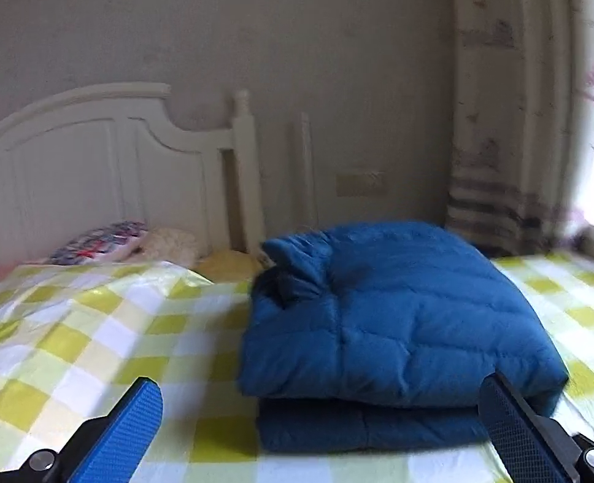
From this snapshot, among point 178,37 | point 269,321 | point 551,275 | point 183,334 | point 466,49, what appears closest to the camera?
point 269,321

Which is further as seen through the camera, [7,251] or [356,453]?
[7,251]

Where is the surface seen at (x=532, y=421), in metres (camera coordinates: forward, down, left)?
(0.071, 0.043, -0.057)

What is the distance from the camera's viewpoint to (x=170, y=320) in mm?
524

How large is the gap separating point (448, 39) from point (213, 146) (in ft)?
3.097

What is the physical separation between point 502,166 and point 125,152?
1.250 meters

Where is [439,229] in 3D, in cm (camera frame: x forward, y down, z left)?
(50.4, -1.9, -19.7)

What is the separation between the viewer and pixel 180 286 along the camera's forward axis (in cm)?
63.1

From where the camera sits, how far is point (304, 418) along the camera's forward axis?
0.870 feet

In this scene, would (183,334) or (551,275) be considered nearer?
(183,334)

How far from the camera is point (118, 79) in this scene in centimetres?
121.0

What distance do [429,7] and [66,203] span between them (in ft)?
5.108

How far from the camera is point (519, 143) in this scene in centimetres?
86.3

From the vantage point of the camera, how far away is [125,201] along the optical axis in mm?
1294

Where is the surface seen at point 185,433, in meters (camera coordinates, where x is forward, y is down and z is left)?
(0.304, 0.172, 0.105)

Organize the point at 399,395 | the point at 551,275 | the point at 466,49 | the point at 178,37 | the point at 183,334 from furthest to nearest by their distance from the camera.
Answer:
the point at 178,37, the point at 466,49, the point at 551,275, the point at 183,334, the point at 399,395

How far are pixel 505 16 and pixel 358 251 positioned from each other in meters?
1.001

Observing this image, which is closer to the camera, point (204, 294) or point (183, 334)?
point (183, 334)

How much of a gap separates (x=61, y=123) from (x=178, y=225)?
64.3 cm

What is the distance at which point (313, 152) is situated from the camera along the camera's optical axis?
130.4 cm

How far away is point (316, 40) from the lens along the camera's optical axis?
120.4cm

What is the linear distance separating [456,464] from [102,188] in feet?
4.588

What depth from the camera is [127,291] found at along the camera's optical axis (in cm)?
54.0
